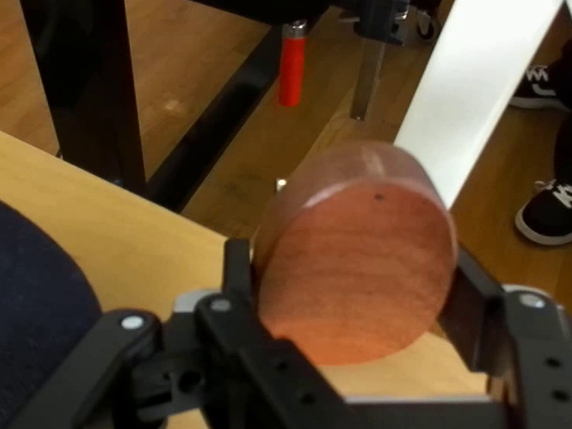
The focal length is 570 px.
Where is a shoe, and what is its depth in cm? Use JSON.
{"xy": [554, 219], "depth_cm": 124.3}
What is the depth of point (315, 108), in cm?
141.3
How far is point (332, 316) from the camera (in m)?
0.157
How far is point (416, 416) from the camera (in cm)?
9.2
